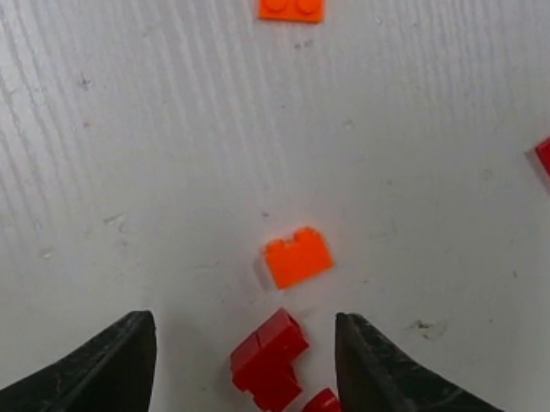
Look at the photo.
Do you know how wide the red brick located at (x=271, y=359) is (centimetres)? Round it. 2 centimetres wide.
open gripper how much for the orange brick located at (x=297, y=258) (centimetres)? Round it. roughly 1 centimetre
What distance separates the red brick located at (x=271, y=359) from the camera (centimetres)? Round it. It's roughly 16 centimetres from the lens.
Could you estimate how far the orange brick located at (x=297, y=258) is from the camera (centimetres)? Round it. Looks like 16 centimetres.
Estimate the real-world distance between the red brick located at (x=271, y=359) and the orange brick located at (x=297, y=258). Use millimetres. The distance is about 27 millimetres.
